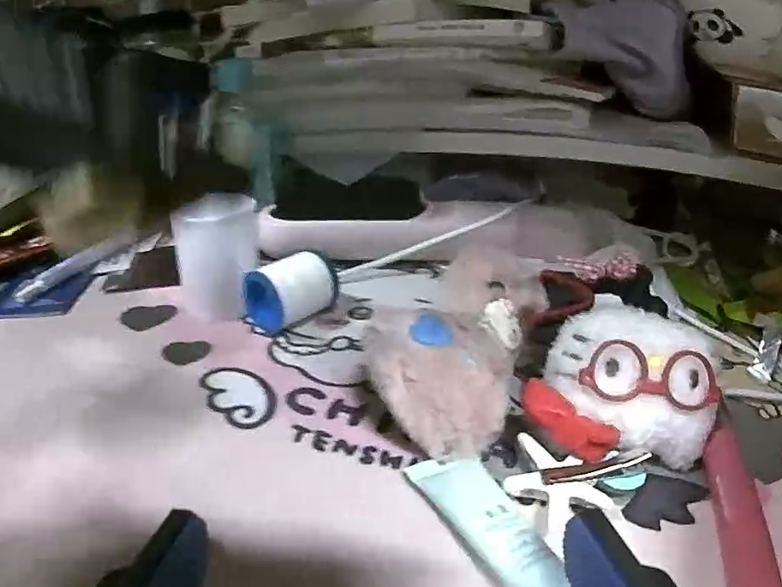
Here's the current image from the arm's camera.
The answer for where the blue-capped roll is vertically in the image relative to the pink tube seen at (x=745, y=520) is up.
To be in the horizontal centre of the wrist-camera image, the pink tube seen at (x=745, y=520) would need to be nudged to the left.
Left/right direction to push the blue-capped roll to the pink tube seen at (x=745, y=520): right.
